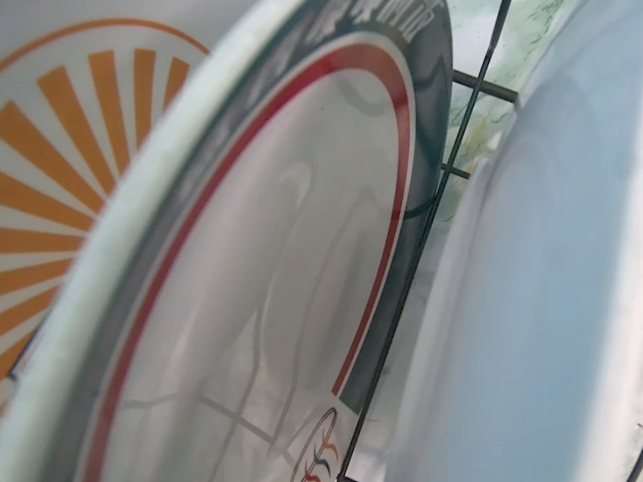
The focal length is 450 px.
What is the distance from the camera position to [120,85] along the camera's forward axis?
108 millimetres

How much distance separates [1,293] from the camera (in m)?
0.104

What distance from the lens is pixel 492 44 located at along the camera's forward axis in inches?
8.10

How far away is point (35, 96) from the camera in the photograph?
100 mm

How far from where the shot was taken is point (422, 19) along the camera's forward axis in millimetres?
107

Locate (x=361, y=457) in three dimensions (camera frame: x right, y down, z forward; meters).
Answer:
(0.021, 0.096, 0.206)

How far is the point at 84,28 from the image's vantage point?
0.100 m

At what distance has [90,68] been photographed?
0.340 ft

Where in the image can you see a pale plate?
(521, 343)

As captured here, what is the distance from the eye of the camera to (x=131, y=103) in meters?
0.110

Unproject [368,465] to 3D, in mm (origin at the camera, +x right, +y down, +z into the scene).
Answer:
(24, 99, 205)
